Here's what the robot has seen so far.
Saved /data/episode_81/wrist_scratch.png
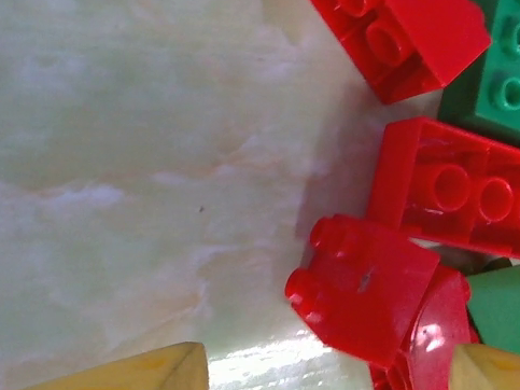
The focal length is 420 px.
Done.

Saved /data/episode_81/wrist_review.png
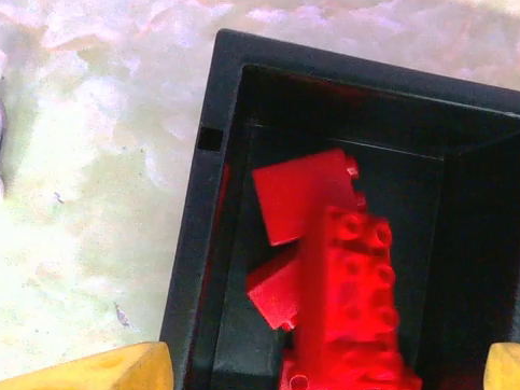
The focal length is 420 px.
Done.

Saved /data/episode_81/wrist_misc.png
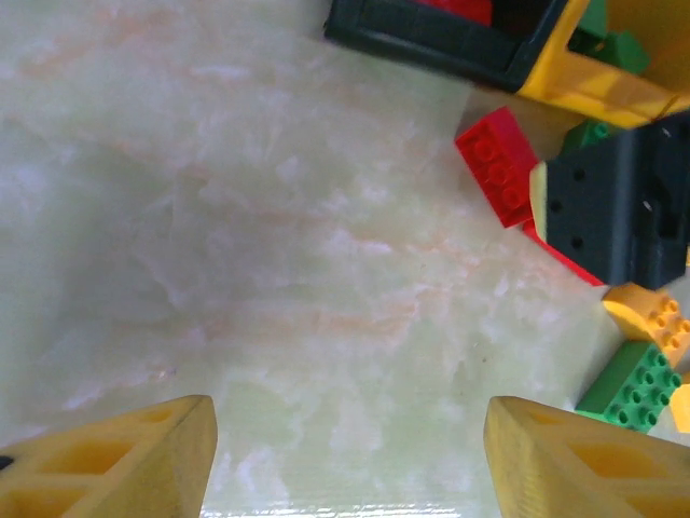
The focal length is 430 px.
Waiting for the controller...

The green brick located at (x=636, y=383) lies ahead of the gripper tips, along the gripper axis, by 12 centimeters.
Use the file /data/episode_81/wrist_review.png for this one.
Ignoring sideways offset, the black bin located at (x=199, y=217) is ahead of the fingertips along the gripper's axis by 4 centimeters.
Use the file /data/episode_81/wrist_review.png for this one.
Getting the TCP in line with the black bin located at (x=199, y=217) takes 4 centimeters left and 1 centimeter up.
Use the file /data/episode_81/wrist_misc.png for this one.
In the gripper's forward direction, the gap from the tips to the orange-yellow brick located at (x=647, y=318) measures 15 centimeters.
